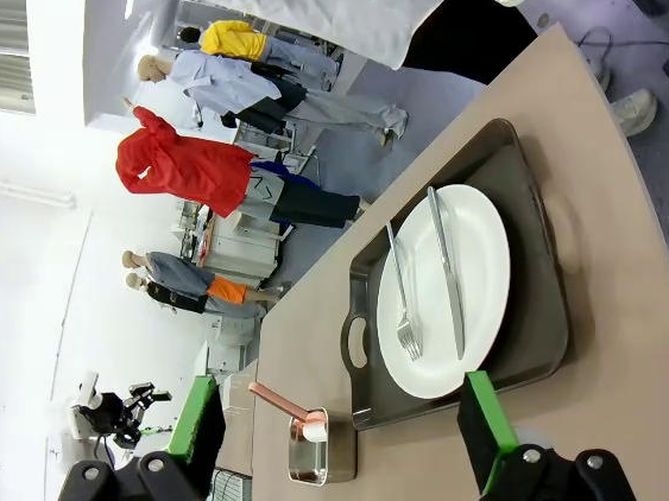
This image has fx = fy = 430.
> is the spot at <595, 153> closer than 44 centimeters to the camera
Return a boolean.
true
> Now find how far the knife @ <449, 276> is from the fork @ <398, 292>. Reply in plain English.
The fork @ <398, 292> and the knife @ <449, 276> sit about 11.4 centimeters from each other.
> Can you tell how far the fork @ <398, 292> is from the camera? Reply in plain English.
By my estimate, the fork @ <398, 292> is 58.5 centimeters from the camera.
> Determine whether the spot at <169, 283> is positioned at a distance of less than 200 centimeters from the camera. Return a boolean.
false
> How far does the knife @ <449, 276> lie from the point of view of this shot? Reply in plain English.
The image puts the knife @ <449, 276> at a depth of 48.4 centimeters.
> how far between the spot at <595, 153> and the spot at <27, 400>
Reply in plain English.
As the crow flies, the spot at <595, 153> to the spot at <27, 400> is 525.5 centimeters.
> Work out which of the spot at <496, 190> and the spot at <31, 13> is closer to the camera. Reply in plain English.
Of the two, the spot at <496, 190> and the spot at <31, 13>, the one nearest the camera is the spot at <496, 190>.
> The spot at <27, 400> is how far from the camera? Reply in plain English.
The spot at <27, 400> is at a depth of 371.3 centimeters.
